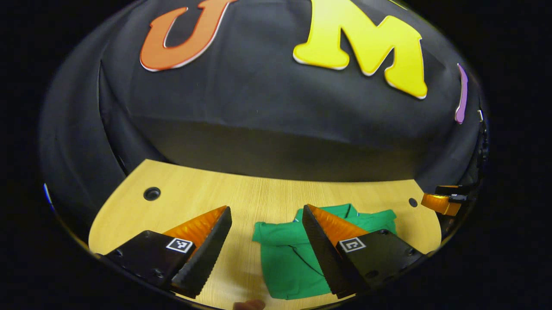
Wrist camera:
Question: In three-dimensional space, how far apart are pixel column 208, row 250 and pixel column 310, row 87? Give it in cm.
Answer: The direct distance between pixel column 208, row 250 and pixel column 310, row 87 works out to 26.8 cm.

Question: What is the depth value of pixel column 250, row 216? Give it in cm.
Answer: From the lens, pixel column 250, row 216 is about 29.6 cm away.

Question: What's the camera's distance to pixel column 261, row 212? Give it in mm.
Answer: The camera sees pixel column 261, row 212 at a depth of 307 mm.

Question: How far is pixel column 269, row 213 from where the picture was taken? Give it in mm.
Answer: Pixel column 269, row 213 appears at a camera distance of 307 mm.

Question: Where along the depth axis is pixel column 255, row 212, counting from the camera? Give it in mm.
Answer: The distance between the lens and pixel column 255, row 212 is 305 mm.

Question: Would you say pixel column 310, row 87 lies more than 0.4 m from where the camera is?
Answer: no

